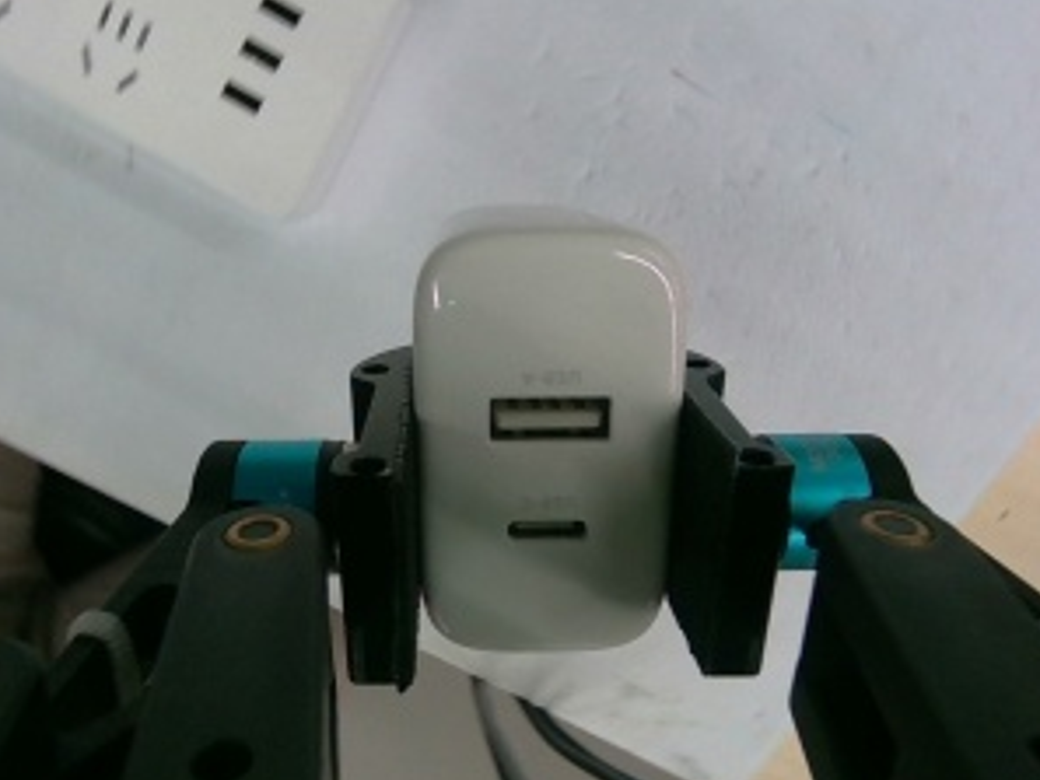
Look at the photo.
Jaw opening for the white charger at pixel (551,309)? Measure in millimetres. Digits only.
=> 31
